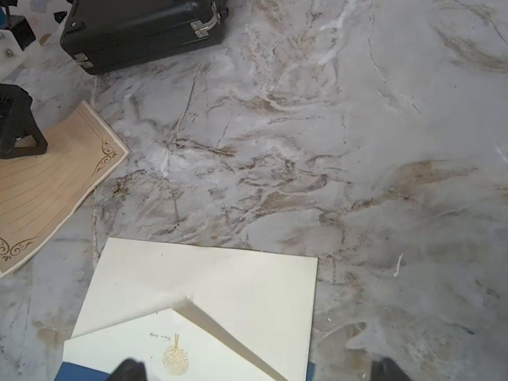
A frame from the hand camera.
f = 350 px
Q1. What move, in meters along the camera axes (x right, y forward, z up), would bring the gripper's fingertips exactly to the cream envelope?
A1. (-0.046, 0.203, -0.057)

